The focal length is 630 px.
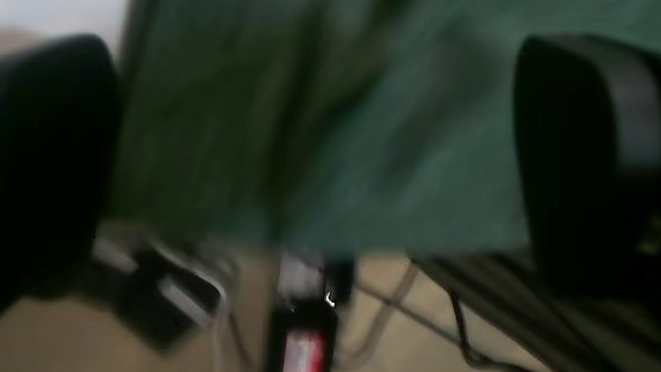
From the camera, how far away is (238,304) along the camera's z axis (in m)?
0.99

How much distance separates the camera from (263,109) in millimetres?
129

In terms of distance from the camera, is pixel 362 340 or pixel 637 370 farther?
pixel 362 340

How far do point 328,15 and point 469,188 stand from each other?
53 millimetres

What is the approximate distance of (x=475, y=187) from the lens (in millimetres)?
149

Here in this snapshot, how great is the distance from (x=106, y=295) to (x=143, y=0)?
84.5cm

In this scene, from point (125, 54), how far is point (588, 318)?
32.5 centimetres

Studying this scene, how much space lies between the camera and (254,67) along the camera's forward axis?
12.7 centimetres

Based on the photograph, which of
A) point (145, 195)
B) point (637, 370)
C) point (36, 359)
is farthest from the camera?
point (36, 359)

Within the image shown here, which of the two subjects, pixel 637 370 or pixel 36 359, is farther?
pixel 36 359

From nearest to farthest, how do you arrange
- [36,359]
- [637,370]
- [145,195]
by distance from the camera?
[145,195]
[637,370]
[36,359]

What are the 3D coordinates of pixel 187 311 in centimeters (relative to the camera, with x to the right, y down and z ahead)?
(-20.6, 17.8, 93.1)

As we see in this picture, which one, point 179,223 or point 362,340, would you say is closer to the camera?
point 179,223

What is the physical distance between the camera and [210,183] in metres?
0.13

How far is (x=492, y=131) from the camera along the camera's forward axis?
0.15m

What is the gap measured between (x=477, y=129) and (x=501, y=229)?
27mm

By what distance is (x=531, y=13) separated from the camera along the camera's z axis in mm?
146

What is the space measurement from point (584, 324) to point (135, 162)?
310 mm

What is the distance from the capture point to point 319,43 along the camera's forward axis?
129 millimetres

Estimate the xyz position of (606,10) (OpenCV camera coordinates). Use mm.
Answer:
(71, -45, 156)

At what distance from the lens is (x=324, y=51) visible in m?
0.13

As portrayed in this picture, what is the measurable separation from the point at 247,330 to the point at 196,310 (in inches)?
4.10

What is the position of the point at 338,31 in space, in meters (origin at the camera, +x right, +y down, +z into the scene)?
(0.002, -0.033, 0.129)
